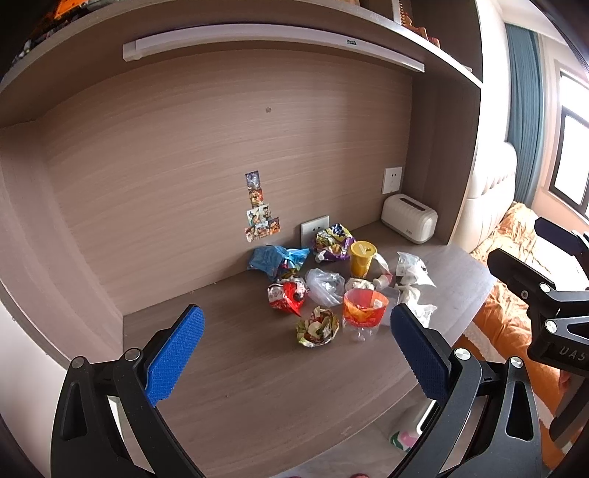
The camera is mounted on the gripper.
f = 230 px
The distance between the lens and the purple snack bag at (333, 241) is 0.549 metres.
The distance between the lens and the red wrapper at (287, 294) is 0.426 metres.
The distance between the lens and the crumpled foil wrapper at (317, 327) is 0.364 metres.
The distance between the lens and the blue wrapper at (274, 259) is 0.492 metres.
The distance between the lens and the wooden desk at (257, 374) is 0.341 metres.
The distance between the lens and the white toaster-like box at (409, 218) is 0.595 metres.
